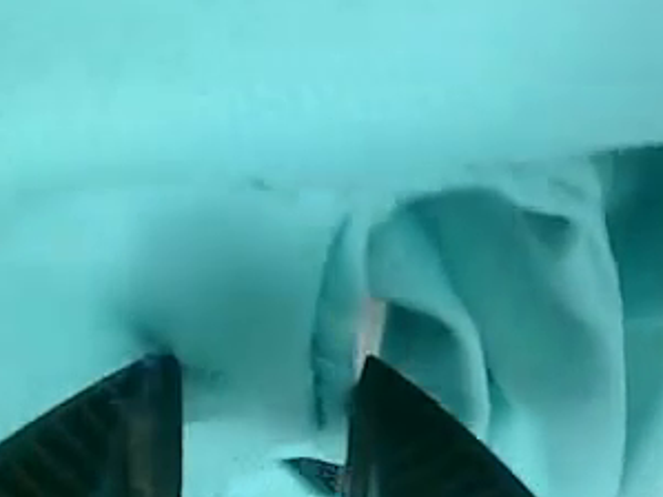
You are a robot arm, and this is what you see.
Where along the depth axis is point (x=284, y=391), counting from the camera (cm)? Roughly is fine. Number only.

13

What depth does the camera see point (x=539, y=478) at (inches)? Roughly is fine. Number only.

6

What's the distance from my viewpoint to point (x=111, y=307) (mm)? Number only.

131

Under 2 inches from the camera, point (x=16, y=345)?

no

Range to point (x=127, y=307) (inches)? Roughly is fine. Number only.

5

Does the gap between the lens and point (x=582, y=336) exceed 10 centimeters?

yes

